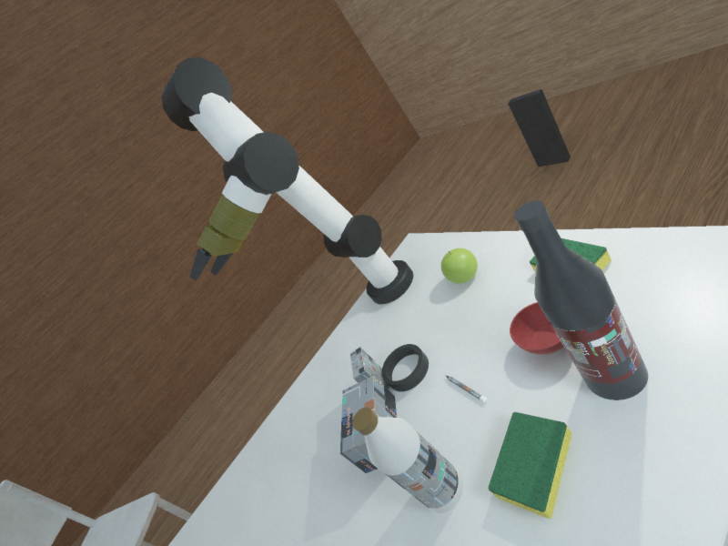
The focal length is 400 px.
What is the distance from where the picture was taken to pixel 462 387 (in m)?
0.669

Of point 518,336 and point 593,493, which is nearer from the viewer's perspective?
point 593,493

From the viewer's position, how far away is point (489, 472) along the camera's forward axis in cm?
55.1

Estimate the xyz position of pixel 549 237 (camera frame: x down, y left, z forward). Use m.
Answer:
(-0.037, -0.189, 0.404)

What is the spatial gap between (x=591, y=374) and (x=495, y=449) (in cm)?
17.4

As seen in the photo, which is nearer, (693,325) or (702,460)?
(702,460)

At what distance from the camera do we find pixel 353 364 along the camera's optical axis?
757mm

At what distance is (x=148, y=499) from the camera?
5.087 feet

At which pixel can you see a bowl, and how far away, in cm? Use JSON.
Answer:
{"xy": [534, 331], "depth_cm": 66.2}

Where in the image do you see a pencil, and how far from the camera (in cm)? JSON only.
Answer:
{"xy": [467, 389], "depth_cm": 66.1}

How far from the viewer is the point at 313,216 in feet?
2.837

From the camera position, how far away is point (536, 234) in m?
0.403

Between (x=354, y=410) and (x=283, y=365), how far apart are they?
6.491ft

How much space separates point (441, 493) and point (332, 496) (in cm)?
23.8

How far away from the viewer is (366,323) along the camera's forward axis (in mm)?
986

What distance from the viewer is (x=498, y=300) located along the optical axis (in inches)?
30.30

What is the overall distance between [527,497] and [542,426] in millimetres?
91

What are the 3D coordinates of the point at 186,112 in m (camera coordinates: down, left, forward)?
(-0.282, 0.312, 0.696)

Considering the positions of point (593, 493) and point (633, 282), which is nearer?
point (593, 493)

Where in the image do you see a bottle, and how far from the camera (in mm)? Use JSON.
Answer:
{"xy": [582, 310], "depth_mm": 428}
